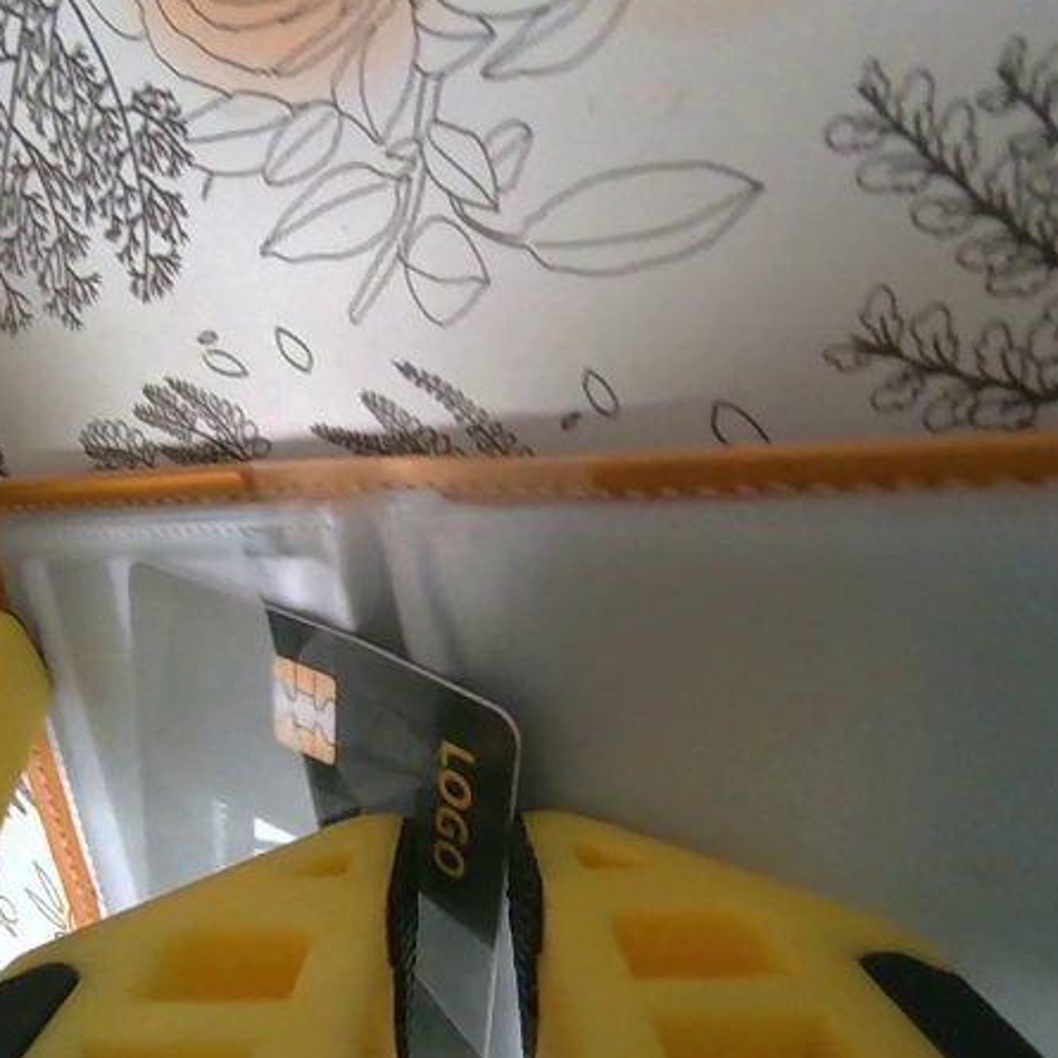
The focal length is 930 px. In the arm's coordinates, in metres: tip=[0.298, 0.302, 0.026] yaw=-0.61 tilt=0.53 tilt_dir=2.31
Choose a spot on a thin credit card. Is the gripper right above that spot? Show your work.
Thin credit card: pixel (393, 740)
Going straight down, the gripper lands at: (480, 833)
Error right in the image ≈ -0.011 m
Error up in the image ≈ 0.007 m
Image right, in the arm's axes = (cos(yaw), sin(yaw)) = (cos(-0.61), sin(-0.61)) = (0.820, -0.573)
Image up, in the arm's axes = (-sin(yaw), cos(yaw)) = (0.573, 0.820)
Move = error right * image right + error up * image up = -0.011 * (0.820, -0.573) + 0.007 * (0.573, 0.820) = (-0.005, 0.012) m
Goal = tip + move = (0.298, 0.302) + (-0.005, 0.012) = (0.293, 0.314) m
Distance to move = sqrt((-0.005)^2 + 0.012^2) = 0.013 m
Lined up (within 0.02 m)? 0.013 < 0.02, so yes
